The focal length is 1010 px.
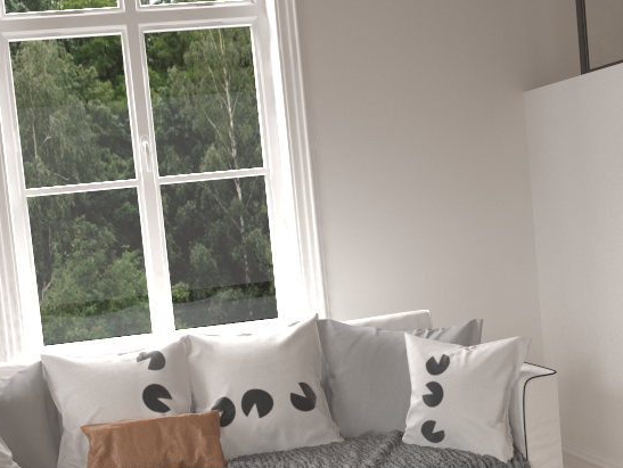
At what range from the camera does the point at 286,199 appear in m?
3.99

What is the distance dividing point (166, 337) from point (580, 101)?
176 cm

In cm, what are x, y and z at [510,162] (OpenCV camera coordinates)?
(79, -28, 409)

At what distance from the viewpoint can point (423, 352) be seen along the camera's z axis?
301 cm

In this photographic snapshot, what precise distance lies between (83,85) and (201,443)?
1616 mm

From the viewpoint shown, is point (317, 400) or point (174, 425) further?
point (317, 400)

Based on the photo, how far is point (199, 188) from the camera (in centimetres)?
398

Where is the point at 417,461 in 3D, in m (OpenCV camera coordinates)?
(0.30, 0.64, 2.83)

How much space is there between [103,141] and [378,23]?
3.78 ft

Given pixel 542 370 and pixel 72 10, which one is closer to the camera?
pixel 542 370

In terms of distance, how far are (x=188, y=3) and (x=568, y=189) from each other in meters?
1.61

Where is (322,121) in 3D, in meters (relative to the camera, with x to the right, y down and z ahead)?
(0.04, -0.43, 3.89)

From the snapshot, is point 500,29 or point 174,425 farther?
point 500,29

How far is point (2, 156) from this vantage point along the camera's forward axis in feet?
11.9

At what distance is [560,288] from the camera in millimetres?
3947

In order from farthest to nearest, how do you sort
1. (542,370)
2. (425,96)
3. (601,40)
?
1. (425,96)
2. (601,40)
3. (542,370)

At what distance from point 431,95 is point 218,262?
1.06 meters

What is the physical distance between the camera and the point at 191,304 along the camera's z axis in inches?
156

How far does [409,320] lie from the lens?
3.43m

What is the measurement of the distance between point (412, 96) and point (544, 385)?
4.91ft

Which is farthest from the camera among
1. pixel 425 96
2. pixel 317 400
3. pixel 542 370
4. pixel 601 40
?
pixel 425 96

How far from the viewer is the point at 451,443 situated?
292 cm

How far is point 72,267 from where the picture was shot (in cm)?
385
